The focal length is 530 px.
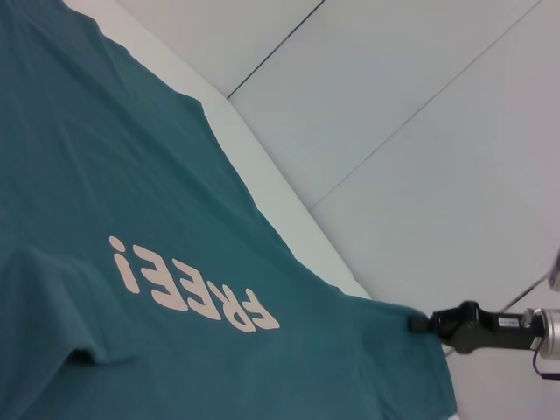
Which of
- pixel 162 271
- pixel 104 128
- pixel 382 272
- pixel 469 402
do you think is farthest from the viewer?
pixel 382 272

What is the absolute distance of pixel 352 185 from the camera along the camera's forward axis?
103.1 cm

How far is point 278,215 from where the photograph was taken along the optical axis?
31.38 inches

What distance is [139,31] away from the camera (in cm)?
95.8

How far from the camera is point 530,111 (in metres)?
0.895

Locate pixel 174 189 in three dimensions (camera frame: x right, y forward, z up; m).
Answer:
(-0.094, 0.499, 0.023)

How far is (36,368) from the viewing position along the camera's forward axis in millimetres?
195

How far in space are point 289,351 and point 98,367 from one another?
22.5 cm

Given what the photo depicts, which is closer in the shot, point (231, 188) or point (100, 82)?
point (100, 82)

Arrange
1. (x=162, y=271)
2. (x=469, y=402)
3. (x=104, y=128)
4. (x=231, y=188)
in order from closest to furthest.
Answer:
(x=162, y=271) → (x=104, y=128) → (x=231, y=188) → (x=469, y=402)

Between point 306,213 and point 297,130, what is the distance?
209 millimetres

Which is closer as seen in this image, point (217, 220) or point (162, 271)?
point (162, 271)

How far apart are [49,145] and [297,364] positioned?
0.822 ft

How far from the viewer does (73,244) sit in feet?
0.983

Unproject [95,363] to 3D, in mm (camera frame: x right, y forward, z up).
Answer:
(-80, 242, -67)

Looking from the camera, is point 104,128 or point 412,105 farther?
point 412,105

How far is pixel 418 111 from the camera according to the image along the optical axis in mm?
1001

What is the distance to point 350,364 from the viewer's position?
54.0 cm

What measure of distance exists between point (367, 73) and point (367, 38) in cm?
8.1

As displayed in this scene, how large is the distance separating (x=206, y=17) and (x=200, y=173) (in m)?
0.585

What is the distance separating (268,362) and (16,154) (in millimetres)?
220

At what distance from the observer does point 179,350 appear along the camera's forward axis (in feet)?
1.013

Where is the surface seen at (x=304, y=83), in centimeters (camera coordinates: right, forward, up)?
(6.3, 114.7, 28.1)
